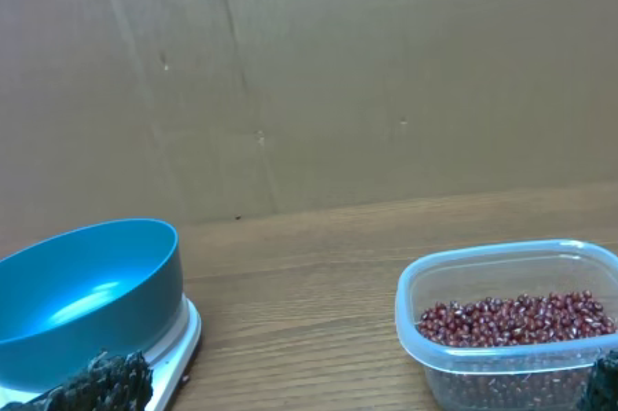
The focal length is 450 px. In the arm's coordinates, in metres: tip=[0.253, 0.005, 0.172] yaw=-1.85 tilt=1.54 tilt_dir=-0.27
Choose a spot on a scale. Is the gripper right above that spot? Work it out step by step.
Scale: at (171, 349)
Spot straight below the gripper: below the picture
Offset right in the picture ≈ -0.187 m
Offset up in the picture ≈ 0.206 m
Picture right, in the arm's axes = (cos(yaw), sin(yaw)) = (cos(-1.85), sin(-1.85)) = (-0.276, -0.961)
Picture up, in the arm's axes = (-sin(yaw), cos(yaw)) = (0.961, -0.276)
Move = offset right × picture right + offset up × picture up = -0.187 × (-0.276, -0.961) + 0.206 × (0.961, -0.276) = (0.250, 0.123) m
Goal = tip + move = (0.253, 0.005) + (0.250, 0.123) = (0.503, 0.128) m
Distance to move = √(0.250² + 0.123²) = 0.279 m
Lined up (within 0.02 m)? 0.279 ≥ 0.02, so no
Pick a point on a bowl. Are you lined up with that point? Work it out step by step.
Bowl: at (65, 301)
Spot straight below the gripper: below the picture
Offset right in the picture ≈ -0.298 m
Offset up in the picture ≈ 0.254 m
Picture right, in the arm's axes = (cos(yaw), sin(yaw)) = (cos(-1.85), sin(-1.85)) = (-0.276, -0.961)
Picture up, in the arm's axes = (-sin(yaw), cos(yaw)) = (0.961, -0.276)
Move = offset right × picture right + offset up × picture up = -0.298 × (-0.276, -0.961) + 0.254 × (0.961, -0.276) = (0.326, 0.216) m
Goal = tip + move = (0.253, 0.005) + (0.326, 0.216) = (0.579, 0.221) m
Distance to move = √(0.326² + 0.216²) = 0.391 m
Lined up (within 0.02 m)? 0.391 ≥ 0.02, so no
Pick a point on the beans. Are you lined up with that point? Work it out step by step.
Beans: at (519, 319)
Spot straight below the gripper: below the picture
Offset right in the picture ≈ 0.086 m
Offset up in the picture ≈ 0.181 m
Picture right, in the arm's axes = (cos(yaw), sin(yaw)) = (cos(-1.85), sin(-1.85)) = (-0.276, -0.961)
Picture up, in the arm's axes = (-sin(yaw), cos(yaw)) = (0.961, -0.276)
Move = offset right × picture right + offset up × picture up = 0.086 × (-0.276, -0.961) + 0.181 × (0.961, -0.276) = (0.150, -0.133) m
Goal = tip + move = (0.253, 0.005) + (0.150, -0.133) = (0.403, -0.128) m
Distance to move = √(0.150² + (-0.133)²) = 0.200 m
Lined up (within 0.02 m)? 0.200 ≥ 0.02, so no
